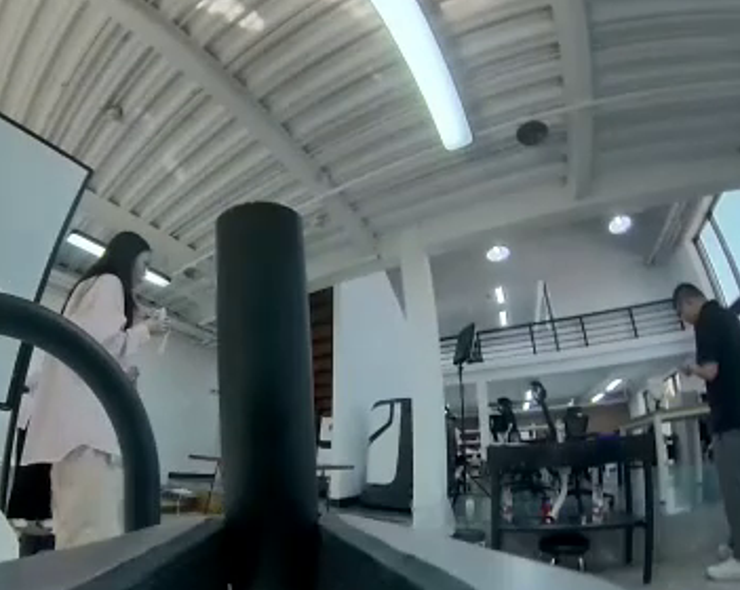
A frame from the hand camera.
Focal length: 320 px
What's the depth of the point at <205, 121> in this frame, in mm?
2017 mm
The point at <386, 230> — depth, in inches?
131.9 in
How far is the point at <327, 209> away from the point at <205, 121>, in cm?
121.6 cm
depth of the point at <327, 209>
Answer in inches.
110.2 in
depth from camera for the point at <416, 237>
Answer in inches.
126.9 in
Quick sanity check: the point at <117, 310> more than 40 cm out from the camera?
yep
